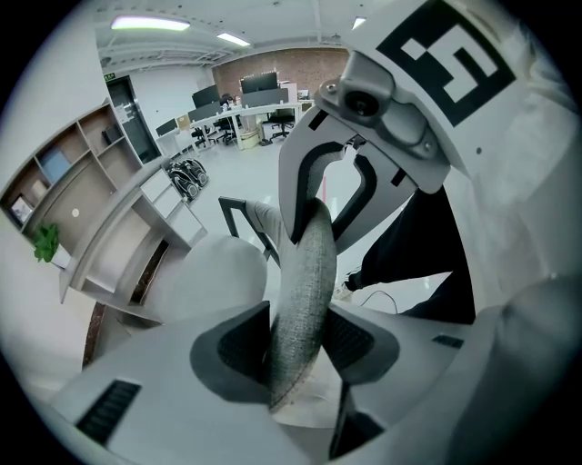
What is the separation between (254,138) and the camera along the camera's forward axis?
7.954 ft

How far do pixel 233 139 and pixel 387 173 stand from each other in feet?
13.075

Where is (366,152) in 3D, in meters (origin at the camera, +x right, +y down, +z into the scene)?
(0.051, -0.056, 0.078)

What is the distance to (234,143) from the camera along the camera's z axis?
2840 mm

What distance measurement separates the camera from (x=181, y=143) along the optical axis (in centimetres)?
292.9

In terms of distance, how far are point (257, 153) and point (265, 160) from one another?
0.409 meters

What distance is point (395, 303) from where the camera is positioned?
738 millimetres

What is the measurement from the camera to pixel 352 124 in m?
0.071

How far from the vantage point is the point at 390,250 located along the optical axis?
34.4 cm

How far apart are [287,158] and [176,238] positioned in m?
1.218

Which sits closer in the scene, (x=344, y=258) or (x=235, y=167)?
(x=344, y=258)

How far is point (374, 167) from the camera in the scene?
80 millimetres

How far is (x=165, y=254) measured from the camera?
3.431 ft

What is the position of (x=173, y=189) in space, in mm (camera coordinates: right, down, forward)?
(-820, -312, 758)

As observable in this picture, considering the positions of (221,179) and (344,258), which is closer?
(344,258)

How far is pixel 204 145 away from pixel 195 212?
10.215 ft

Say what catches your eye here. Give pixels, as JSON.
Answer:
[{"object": "seat", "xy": [214, 272]}, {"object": "fabric", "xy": [305, 291]}]

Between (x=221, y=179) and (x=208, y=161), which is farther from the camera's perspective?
(x=208, y=161)
